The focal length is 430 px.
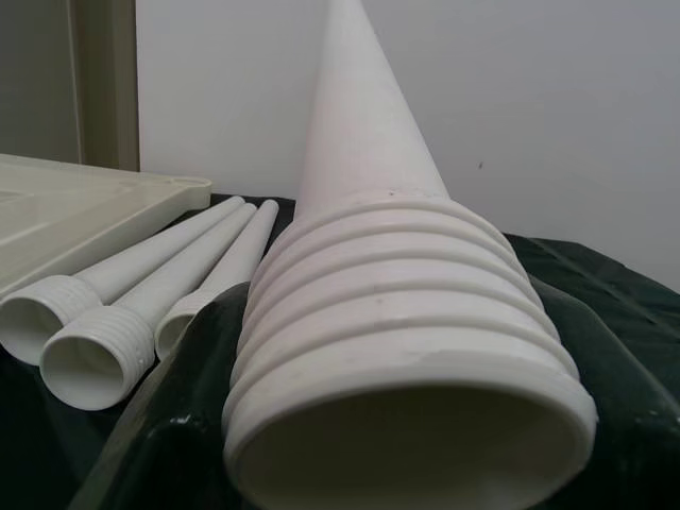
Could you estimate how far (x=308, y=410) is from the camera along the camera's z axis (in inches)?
2.58

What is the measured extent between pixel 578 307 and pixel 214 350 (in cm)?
5.8

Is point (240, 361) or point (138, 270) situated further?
point (138, 270)

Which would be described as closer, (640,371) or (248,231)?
(640,371)

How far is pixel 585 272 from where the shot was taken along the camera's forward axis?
610 millimetres

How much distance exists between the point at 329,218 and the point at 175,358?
0.100ft

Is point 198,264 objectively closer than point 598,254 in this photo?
Yes

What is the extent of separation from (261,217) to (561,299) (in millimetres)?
510

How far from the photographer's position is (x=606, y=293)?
534 mm

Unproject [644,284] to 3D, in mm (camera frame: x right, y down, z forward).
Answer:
(416, 46, 591)

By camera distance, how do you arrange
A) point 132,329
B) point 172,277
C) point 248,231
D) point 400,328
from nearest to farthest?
point 400,328 < point 132,329 < point 172,277 < point 248,231

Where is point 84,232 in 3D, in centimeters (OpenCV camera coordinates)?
(-22.5, -1.6, 37.4)

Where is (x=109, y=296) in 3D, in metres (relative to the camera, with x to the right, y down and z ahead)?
(-0.159, 0.032, 0.294)

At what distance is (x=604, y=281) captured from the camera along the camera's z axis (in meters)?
0.583

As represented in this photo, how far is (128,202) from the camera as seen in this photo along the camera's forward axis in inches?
20.21

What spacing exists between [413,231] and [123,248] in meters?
0.433

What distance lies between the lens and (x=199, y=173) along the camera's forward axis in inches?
26.94

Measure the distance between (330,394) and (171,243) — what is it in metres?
0.386

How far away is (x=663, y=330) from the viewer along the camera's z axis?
0.462 meters

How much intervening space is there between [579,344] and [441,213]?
2.8 cm

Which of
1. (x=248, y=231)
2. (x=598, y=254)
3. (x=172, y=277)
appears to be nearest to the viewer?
(x=172, y=277)

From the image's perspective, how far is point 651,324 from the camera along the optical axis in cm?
47.2

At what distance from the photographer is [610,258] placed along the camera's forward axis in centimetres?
70.2
